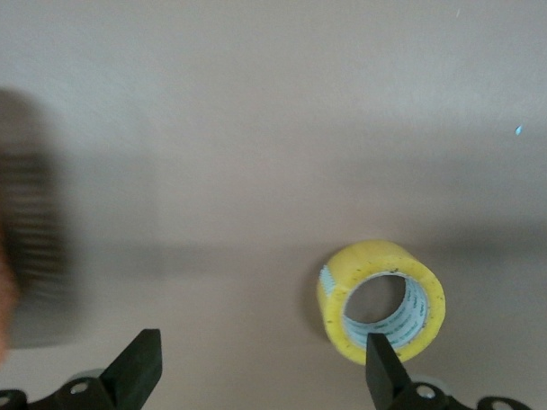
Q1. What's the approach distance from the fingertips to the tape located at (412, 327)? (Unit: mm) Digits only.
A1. 157

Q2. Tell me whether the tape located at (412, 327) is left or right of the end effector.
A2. right

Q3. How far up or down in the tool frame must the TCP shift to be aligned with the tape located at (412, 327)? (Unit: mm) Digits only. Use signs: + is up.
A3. -53

